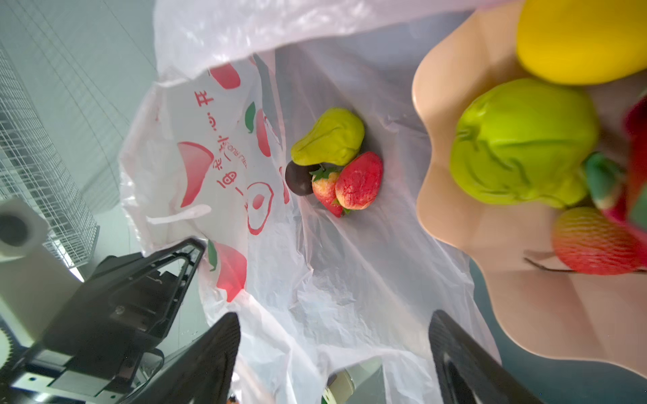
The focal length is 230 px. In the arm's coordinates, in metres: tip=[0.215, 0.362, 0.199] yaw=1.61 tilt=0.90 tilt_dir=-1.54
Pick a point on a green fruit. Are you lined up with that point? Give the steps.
Green fruit: at (526, 129)
Going straight down, the gripper lands at: (473, 211)
Offset right in the image ~ 0.022 m
Offset up in the image ~ 0.065 m
Image right, in the arm's axes = (cos(yaw), sin(yaw)) = (cos(1.61), sin(1.61)) = (-0.039, 0.999)
Image up, in the arm's axes = (-sin(yaw), cos(yaw)) = (-0.999, -0.039)
Move = offset right * image right + offset up * image up = 0.022 * (-0.039, 0.999) + 0.065 * (-0.999, -0.039) = (-0.066, 0.019) m
New position = tip + move = (0.215, 0.362) + (-0.066, 0.019) = (0.149, 0.381) m
Distance to move = sqrt((-0.066)**2 + 0.019**2) = 0.069 m
Lined up (within 0.02 m)? 0.069 >= 0.02, so no
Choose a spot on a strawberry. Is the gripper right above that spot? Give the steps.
Strawberry: at (594, 244)
Going straight down, the gripper lands at: (473, 211)
Offset right in the image ~ 0.062 m
Offset up in the image ~ 0.010 m, after correcting for the viewing angle (in raw pixels, the point is below the landing spot)
Image right, in the arm's axes = (cos(yaw), sin(yaw)) = (cos(1.61), sin(1.61)) = (-0.039, 0.999)
Image up, in the arm's axes = (-sin(yaw), cos(yaw)) = (-0.999, -0.039)
Move = offset right * image right + offset up * image up = 0.062 * (-0.039, 0.999) + 0.010 * (-0.999, -0.039) = (-0.012, 0.062) m
New position = tip + move = (0.215, 0.362) + (-0.012, 0.062) = (0.203, 0.424) m
Distance to move = sqrt((-0.012)**2 + 0.062**2) = 0.063 m
Lined up (within 0.02 m)? 0.063 >= 0.02, so no
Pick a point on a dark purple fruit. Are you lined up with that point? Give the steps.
Dark purple fruit: at (297, 173)
Going straight down, the gripper lands at: (473, 211)
Offset right in the image ~ -0.230 m
Offset up in the image ~ -0.034 m, after correcting for the viewing angle (in raw pixels, the point is above the landing spot)
Image right, in the arm's axes = (cos(yaw), sin(yaw)) = (cos(1.61), sin(1.61)) = (-0.039, 0.999)
Image up, in the arm's axes = (-sin(yaw), cos(yaw)) = (-0.999, -0.039)
Move = offset right * image right + offset up * image up = -0.230 * (-0.039, 0.999) + (-0.034) * (-0.999, -0.039) = (0.043, -0.228) m
New position = tip + move = (0.215, 0.362) + (0.043, -0.228) = (0.258, 0.134) m
Distance to move = sqrt(0.043**2 + (-0.228)**2) = 0.232 m
Lined up (within 0.02 m)? 0.232 >= 0.02, so no
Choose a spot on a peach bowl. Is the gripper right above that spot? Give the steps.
Peach bowl: at (569, 316)
Going straight down, the gripper lands at: (473, 211)
Offset right in the image ~ 0.069 m
Offset up in the image ~ -0.044 m
Image right, in the arm's axes = (cos(yaw), sin(yaw)) = (cos(1.61), sin(1.61)) = (-0.039, 0.999)
Image up, in the arm's axes = (-sin(yaw), cos(yaw)) = (-0.999, -0.039)
Move = offset right * image right + offset up * image up = 0.069 * (-0.039, 0.999) + (-0.044) * (-0.999, -0.039) = (0.041, 0.071) m
New position = tip + move = (0.215, 0.362) + (0.041, 0.071) = (0.256, 0.433) m
Distance to move = sqrt(0.041**2 + 0.071**2) = 0.082 m
Lined up (within 0.02 m)? 0.082 >= 0.02, so no
